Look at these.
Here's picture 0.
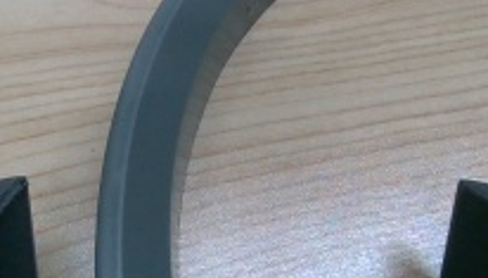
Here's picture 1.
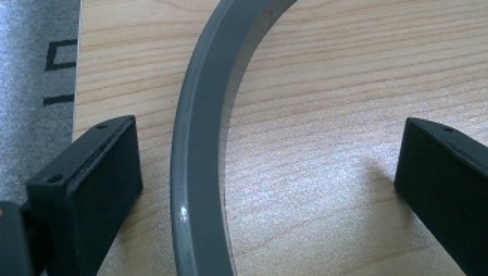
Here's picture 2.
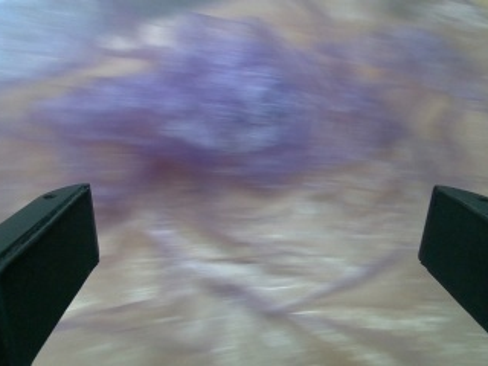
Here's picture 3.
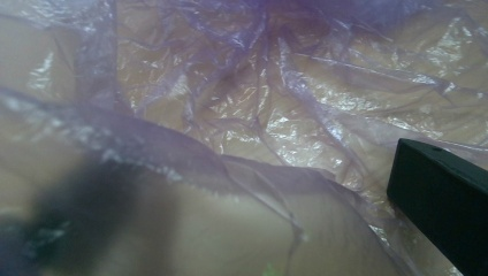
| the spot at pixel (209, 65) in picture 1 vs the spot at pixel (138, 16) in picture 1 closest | The spot at pixel (209, 65) in picture 1 |
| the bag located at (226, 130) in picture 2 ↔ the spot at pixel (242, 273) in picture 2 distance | 3.7in |
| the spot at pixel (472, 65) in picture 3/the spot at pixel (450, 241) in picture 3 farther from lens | The spot at pixel (472, 65) in picture 3 |
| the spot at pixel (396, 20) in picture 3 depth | 4.9in |
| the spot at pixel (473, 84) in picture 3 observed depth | 3.7in |
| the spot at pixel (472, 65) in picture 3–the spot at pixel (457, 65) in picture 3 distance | 0.2in |
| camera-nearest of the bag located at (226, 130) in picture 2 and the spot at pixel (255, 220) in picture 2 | The spot at pixel (255, 220) in picture 2 |
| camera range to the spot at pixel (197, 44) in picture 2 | 10.1in |
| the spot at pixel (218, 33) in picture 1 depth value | 4.2in |
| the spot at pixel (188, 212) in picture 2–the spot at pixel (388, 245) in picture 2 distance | 4.2in |
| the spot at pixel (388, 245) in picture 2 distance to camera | 6.9in |
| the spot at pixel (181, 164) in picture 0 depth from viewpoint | 4.2in |
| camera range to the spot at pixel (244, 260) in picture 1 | 3.7in |
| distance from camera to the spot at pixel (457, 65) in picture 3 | 4.1in |
